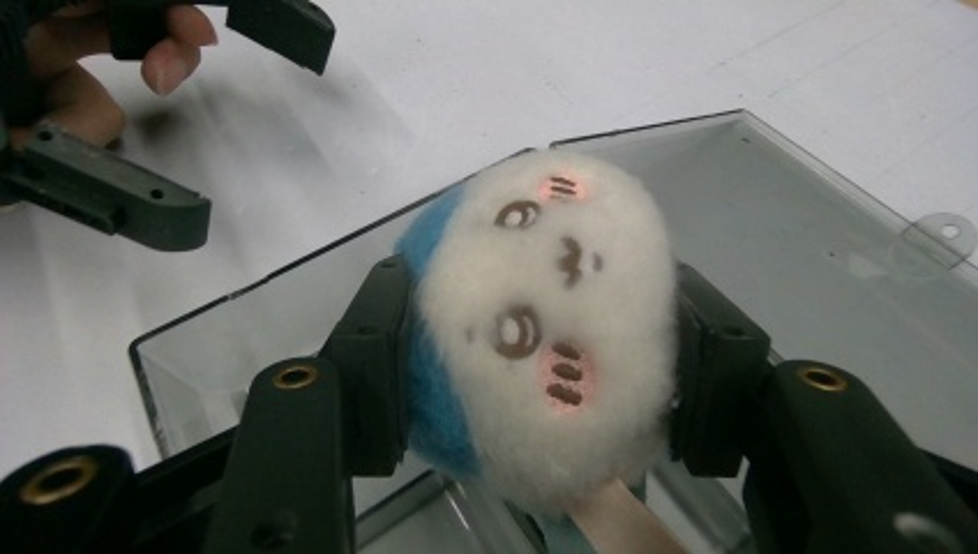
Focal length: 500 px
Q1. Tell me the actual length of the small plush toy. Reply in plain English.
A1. Estimated 6.5 cm.

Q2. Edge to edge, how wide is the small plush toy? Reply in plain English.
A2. That'd be about 4.4 cm.

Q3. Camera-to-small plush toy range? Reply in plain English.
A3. About 8.5 cm from the camera.

